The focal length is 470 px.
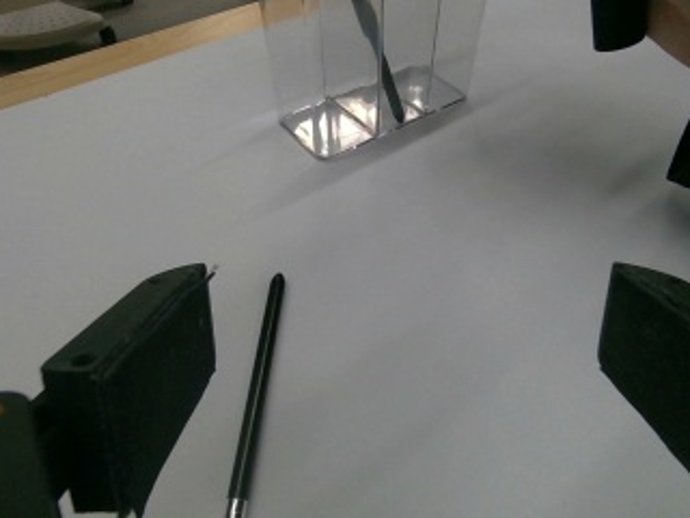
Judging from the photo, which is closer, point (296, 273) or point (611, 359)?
point (611, 359)

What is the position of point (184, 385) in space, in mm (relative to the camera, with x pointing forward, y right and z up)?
(84, -28, -22)

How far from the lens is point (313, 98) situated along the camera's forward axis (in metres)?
0.262

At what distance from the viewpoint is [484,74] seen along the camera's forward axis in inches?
13.94

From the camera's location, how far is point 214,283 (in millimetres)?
233

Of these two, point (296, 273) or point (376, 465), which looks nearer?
point (376, 465)

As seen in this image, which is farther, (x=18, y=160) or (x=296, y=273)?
(x=18, y=160)

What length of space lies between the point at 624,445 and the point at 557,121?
0.713ft

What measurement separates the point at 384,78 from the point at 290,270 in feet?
0.420

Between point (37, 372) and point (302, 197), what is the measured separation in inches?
6.03

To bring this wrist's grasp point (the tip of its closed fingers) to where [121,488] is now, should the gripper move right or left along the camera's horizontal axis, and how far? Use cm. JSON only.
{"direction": "left", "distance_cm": 4.4}

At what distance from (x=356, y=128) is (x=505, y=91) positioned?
12.9cm

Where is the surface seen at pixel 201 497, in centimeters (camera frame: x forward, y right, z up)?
(17.1, -5.2, -8.7)

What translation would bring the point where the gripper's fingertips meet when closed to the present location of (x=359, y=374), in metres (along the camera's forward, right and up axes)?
(0.087, -0.007, -0.042)

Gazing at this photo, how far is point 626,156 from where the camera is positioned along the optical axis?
28.8cm

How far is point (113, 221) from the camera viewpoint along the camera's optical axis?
26.4 cm

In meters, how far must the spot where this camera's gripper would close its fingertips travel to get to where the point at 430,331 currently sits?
0.106

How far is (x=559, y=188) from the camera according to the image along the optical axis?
0.271 metres

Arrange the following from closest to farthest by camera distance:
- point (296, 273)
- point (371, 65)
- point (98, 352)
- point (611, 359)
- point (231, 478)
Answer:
point (98, 352) < point (611, 359) < point (231, 478) < point (296, 273) < point (371, 65)

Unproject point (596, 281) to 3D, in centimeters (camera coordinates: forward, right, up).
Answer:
(22.8, 12.5, -1.1)

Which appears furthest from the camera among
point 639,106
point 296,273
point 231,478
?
point 639,106

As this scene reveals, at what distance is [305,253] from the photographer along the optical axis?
0.803 ft

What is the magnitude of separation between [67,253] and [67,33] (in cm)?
169.7

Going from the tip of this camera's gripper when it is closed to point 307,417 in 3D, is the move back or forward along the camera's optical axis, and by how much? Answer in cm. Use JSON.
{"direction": "forward", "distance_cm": 7.6}

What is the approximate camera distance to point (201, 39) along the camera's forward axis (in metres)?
0.441

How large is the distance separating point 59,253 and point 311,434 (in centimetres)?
16.8

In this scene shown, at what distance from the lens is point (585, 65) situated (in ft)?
1.182
